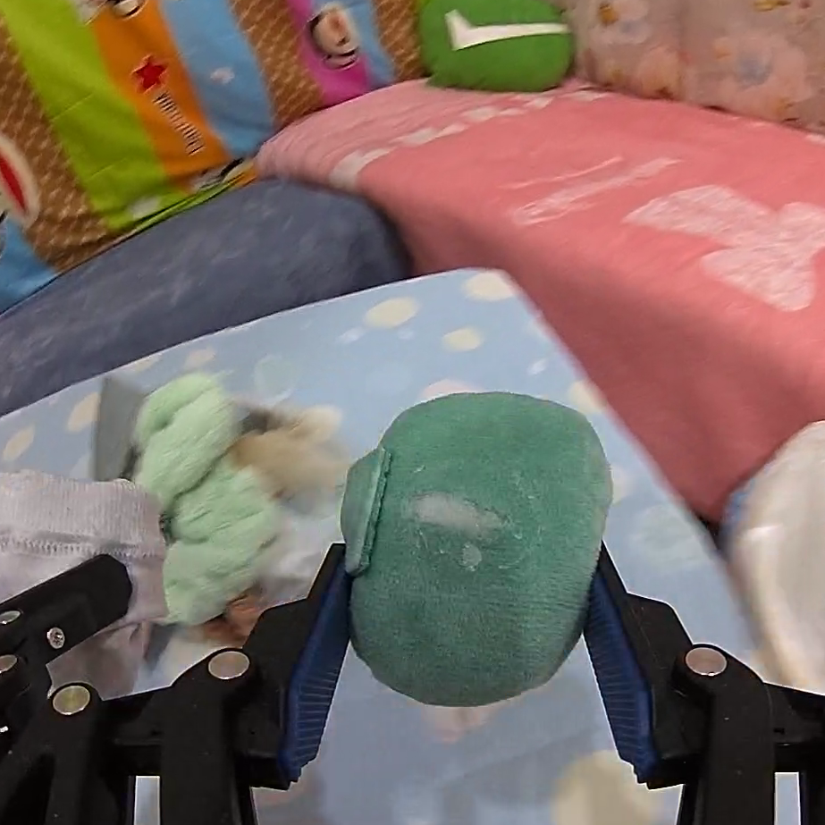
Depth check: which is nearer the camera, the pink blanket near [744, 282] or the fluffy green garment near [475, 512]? the fluffy green garment
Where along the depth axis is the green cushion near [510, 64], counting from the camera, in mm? ~1049 mm
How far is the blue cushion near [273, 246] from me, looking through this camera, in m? ~0.749 m
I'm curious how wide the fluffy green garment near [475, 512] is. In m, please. ~0.052 m
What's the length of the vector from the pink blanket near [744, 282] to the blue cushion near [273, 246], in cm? ~62.9 cm
